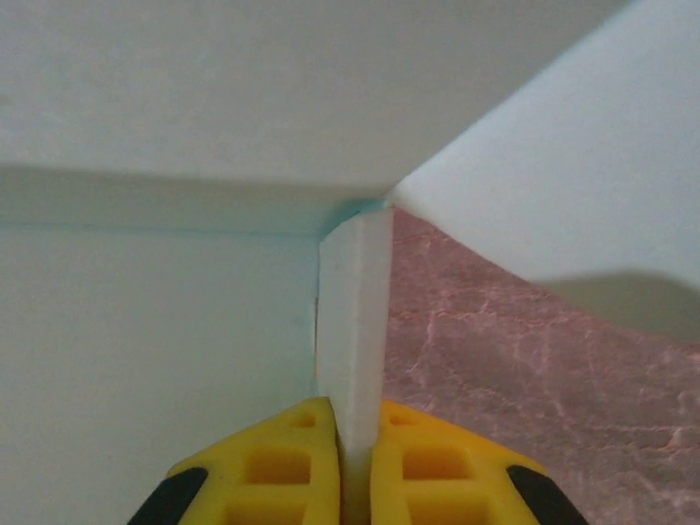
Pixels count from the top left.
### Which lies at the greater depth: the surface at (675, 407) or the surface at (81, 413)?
the surface at (675, 407)

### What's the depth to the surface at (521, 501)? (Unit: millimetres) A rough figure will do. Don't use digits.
fifty-six millimetres

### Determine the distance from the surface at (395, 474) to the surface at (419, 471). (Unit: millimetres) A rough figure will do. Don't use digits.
twelve millimetres

